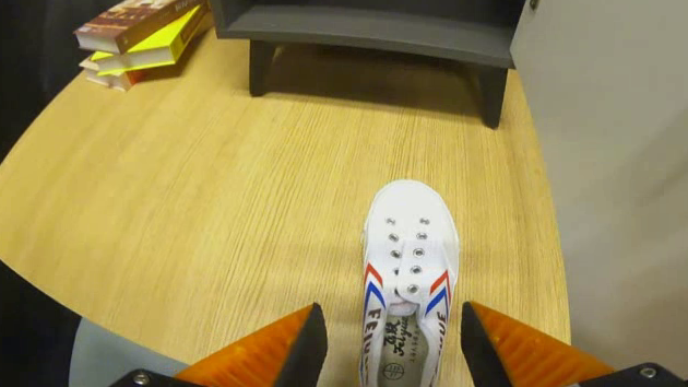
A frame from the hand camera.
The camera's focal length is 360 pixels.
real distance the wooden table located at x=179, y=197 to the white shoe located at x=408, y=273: 26 cm.
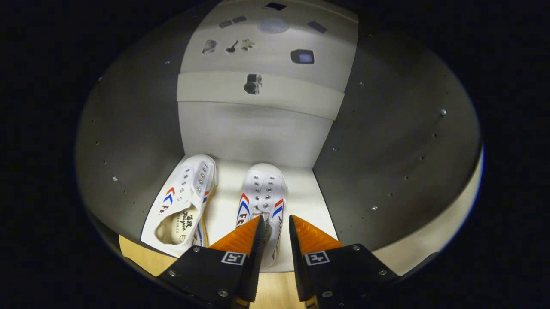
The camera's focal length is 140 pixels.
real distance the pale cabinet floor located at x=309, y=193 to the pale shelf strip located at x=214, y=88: 32 cm.
